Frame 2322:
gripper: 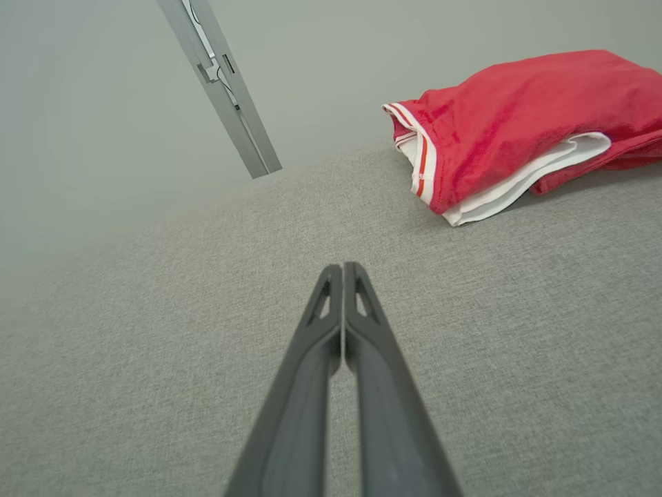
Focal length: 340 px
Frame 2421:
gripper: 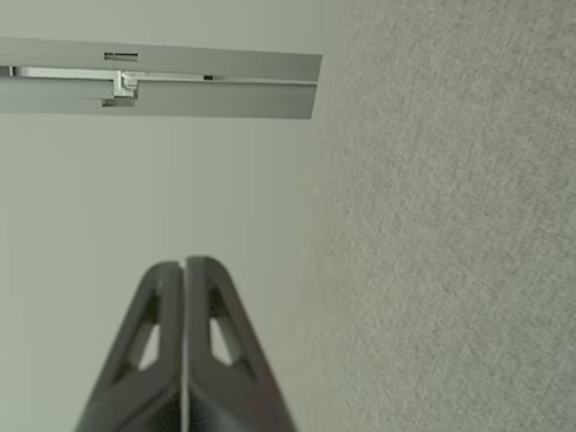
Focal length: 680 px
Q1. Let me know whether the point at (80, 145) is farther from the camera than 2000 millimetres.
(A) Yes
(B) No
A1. B

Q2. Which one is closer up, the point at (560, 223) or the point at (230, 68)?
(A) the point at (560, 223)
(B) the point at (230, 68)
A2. A

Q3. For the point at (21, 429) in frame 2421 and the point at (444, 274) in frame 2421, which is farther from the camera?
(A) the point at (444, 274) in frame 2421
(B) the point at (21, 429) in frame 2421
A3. B

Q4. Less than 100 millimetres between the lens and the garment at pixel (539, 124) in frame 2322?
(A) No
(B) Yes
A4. A

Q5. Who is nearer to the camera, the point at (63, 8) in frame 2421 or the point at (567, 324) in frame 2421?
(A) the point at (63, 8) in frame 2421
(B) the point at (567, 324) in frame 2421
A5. B

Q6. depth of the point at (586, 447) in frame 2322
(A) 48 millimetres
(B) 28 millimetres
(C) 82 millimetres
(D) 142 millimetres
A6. D

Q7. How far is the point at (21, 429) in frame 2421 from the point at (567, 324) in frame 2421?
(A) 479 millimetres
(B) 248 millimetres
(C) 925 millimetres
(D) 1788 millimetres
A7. C

